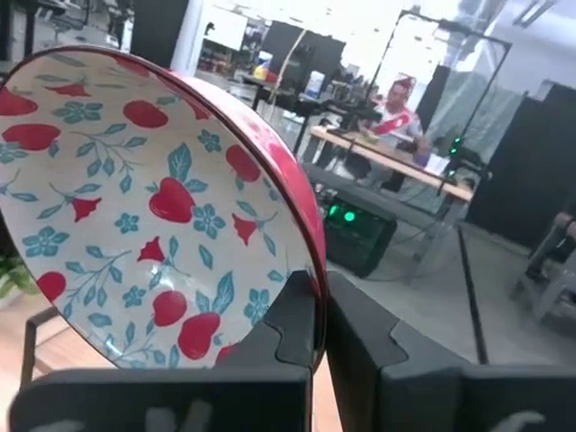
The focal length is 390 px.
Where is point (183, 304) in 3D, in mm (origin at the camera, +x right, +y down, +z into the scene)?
(-43, 36, 158)

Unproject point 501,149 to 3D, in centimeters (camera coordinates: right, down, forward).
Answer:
(240.2, -75.0, 443.3)

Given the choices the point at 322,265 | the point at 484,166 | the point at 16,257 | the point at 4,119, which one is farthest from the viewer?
the point at 484,166

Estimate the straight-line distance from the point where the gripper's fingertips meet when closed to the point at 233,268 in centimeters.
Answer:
5.3

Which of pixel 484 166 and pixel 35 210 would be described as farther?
pixel 484 166

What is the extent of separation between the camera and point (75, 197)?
0.153 metres

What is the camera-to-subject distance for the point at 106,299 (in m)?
0.156

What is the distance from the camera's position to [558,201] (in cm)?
425.0

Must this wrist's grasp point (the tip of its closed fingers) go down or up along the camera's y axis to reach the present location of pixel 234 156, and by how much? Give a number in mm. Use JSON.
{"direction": "up", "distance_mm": 40}

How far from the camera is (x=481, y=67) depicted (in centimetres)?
354.3

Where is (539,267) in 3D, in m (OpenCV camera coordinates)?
(2.158, 0.439, 3.368)

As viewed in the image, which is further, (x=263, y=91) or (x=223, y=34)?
(x=223, y=34)

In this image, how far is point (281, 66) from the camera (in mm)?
3241

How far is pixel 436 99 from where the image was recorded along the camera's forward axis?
12.120ft

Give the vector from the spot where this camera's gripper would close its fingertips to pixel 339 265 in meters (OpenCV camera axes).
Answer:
(0.376, 0.358, 2.857)

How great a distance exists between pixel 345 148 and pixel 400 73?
3.603ft

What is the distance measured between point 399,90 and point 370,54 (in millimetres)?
447

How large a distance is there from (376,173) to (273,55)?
133.1 centimetres

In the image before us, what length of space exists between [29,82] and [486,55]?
13.414 feet

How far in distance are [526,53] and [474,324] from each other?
10.426ft

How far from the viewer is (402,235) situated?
3.393 m

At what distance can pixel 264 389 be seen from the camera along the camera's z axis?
0.036m

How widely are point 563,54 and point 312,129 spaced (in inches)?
121.34

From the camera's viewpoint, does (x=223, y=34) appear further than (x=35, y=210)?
Yes

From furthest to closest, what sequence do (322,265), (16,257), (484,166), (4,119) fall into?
(484,166)
(16,257)
(4,119)
(322,265)

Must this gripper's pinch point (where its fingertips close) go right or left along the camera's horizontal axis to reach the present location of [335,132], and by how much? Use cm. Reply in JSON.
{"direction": "right", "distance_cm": 36.4}

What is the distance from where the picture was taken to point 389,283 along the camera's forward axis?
2.944 meters
